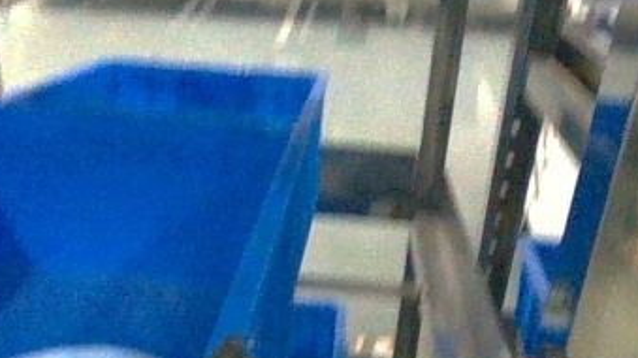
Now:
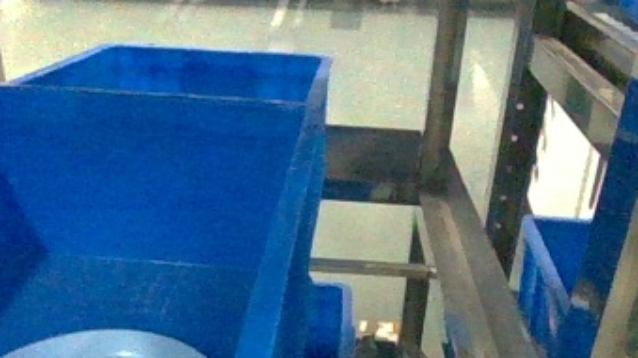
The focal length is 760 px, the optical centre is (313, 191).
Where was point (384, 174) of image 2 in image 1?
[382, 190]
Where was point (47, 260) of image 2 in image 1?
[34, 276]
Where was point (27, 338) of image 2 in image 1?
[8, 354]
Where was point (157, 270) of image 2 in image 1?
[143, 287]
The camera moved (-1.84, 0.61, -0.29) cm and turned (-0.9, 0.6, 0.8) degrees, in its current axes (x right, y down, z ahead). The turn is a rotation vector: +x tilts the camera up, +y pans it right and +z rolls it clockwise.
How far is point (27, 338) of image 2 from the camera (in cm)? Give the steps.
Match in image 1: (8, 354)
Lens distortion: small
Corrected for the turn = (8, 354) rotated by (0.9, -0.6, -0.8) degrees = (2, 347)
Parallax in x = 2 - 27 = -25 px
Pixels from centre = 2 - 313 = -311 px
Depth = (focal length * move right - pixels from centre * move ahead) / parallax = (760 * (-1.84) - (-311) * (-0.29)) / (-25) = (-1398.4 - 90.19) / (-25) = -1488.59 / (-25) = 59.5 cm
